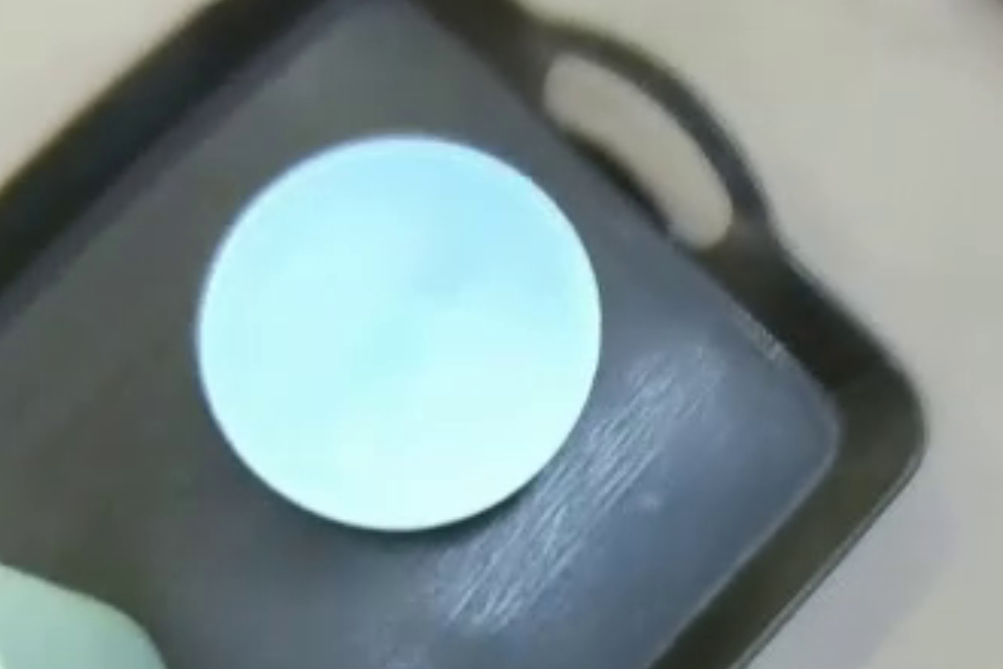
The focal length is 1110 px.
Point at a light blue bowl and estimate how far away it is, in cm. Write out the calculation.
Pixel: (402, 308)
Edges: (199, 334), (597, 334)
Apparent size = 597 − 199 = 398 px
True size ≈ 11.4 cm
Depth = focal length × true size / apparent size = 1110 × 11.4 / 398 = 31.8 cm
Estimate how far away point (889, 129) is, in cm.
39.8
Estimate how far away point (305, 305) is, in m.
0.301
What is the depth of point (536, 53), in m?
0.365
